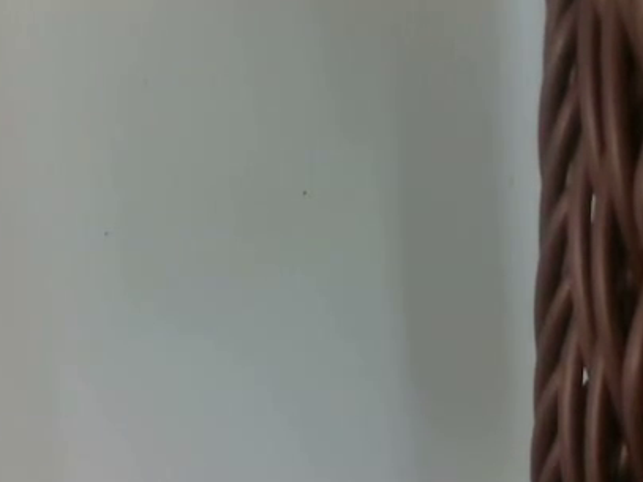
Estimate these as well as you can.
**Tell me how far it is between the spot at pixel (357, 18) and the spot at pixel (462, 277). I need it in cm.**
9 cm.

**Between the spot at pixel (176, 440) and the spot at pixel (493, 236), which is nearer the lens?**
The spot at pixel (176, 440).

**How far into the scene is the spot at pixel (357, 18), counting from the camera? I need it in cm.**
29 cm.

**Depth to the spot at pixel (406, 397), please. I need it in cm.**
30 cm.

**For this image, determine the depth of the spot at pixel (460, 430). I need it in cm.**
31 cm.

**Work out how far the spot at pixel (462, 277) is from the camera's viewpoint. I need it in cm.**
31 cm.

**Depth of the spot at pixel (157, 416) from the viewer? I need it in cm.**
26 cm.

